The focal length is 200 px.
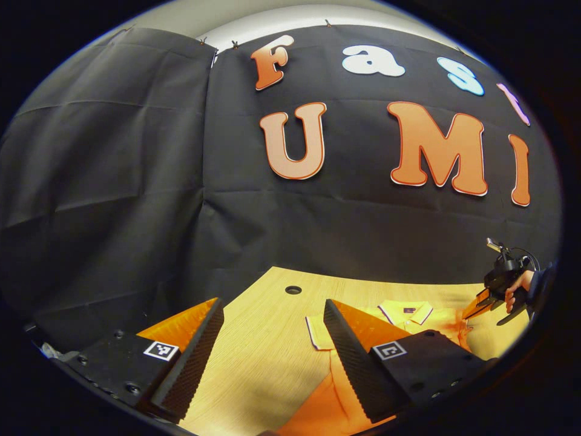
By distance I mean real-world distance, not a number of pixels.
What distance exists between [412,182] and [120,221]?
40.74 inches

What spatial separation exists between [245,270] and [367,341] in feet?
2.678

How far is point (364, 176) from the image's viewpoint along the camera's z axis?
0.601 metres

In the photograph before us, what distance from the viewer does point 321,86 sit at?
588mm

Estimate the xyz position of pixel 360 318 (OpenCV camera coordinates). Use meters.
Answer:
(0.049, 0.077, 0.109)

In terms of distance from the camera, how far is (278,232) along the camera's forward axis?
0.788 m

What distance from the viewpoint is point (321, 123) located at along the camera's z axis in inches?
24.16

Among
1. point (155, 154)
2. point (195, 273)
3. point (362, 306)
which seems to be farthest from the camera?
point (195, 273)

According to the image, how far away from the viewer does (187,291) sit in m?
0.770

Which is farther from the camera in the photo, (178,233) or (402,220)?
(178,233)

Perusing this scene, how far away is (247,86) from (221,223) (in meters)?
0.800

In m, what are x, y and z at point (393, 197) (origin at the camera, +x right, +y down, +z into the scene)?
(0.344, -0.077, 0.577)

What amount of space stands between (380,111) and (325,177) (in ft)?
1.131

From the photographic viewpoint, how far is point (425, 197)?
531 mm

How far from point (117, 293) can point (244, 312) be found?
1.812 ft

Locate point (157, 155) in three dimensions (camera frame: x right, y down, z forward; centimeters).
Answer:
(-54.2, -29.9, 62.5)

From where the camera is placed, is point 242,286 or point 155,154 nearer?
point 155,154

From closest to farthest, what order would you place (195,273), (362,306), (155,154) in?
(362,306) → (155,154) → (195,273)

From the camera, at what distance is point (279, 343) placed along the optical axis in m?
0.340

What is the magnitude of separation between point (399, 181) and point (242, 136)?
0.660m

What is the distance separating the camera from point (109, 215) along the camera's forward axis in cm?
47.1

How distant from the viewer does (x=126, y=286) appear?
0.514 metres
